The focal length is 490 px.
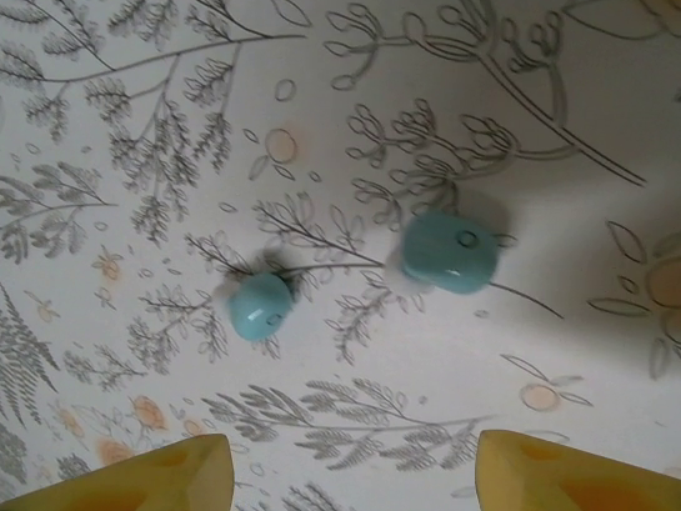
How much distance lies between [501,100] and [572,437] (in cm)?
8.2

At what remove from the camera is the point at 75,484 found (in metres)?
0.071

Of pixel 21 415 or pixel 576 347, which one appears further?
pixel 21 415

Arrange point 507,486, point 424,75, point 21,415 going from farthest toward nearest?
point 21,415 → point 424,75 → point 507,486

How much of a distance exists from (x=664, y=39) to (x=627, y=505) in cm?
7.4

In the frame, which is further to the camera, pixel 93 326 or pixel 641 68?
pixel 93 326

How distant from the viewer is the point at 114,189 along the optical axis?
16.2 cm

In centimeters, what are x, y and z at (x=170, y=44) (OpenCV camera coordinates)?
(-4.5, -5.5, 12.9)

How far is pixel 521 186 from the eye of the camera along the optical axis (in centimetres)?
10.1

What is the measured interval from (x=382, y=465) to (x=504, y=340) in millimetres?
65

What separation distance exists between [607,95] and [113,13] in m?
0.125

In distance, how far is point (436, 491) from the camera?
0.146 meters

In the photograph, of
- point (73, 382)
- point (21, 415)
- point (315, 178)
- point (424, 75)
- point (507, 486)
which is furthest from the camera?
point (21, 415)

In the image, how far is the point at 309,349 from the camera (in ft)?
0.486

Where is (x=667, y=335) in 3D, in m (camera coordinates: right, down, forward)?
(0.067, 0.016, 0.098)

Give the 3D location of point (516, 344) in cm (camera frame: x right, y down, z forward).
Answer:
(4.2, 2.1, 11.5)

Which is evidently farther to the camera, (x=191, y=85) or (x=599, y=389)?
(x=191, y=85)

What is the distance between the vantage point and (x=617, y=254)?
9.7 centimetres

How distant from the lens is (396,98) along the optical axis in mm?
106

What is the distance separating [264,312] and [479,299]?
0.057 metres

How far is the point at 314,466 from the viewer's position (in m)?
0.170

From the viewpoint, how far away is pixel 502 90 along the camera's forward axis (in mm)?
96

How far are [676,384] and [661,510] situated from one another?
50 mm
